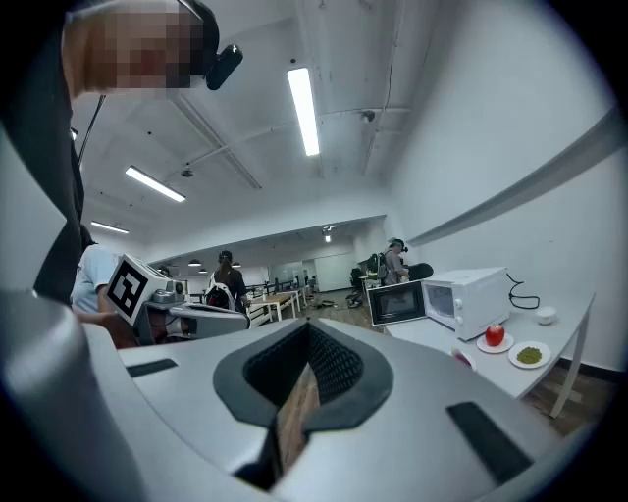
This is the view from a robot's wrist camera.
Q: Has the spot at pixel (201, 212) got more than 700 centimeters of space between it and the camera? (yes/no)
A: No.
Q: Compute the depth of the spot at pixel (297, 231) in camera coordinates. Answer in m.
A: 3.299 meters.
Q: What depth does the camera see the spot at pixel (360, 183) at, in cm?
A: 313.1 centimeters.
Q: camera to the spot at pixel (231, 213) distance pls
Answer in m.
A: 3.385 meters.
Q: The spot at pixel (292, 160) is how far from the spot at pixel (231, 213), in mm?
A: 1971 millimeters.
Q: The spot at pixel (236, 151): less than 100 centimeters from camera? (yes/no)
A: No.
